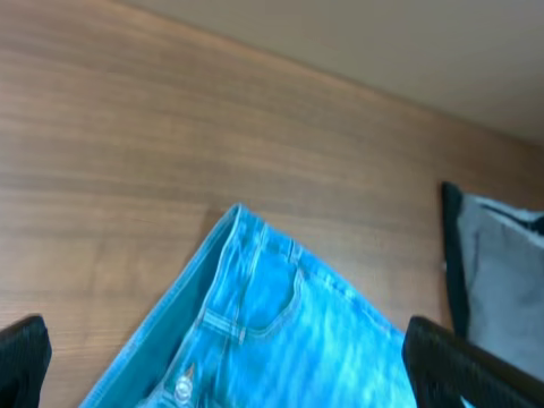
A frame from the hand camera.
wrist-cam vertical offset from the gripper axis to the jeans located at 260,334 = 20.6 centimetres down.
end effector to the jeans located at 260,334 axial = 20.1 centimetres.
